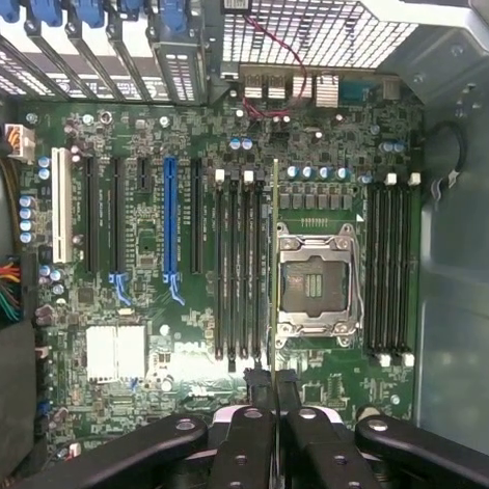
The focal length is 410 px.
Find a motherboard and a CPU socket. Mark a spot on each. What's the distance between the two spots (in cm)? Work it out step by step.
Motherboard: at (212, 243), depth ~ 33.0 cm
CPU socket: at (321, 305), depth ~ 33.8 cm
Difference in the image plane ~ 10.3 cm
Depth difference = 33.8 - 33.0 = 0.8 cm
Distance = sqrt(difference in the image plane**2 + depth difference**2) = sqrt(10.3**2 + 0.8**2) = 10.3 cm
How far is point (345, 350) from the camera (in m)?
0.345
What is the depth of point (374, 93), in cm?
32.9
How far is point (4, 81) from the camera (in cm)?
27.1
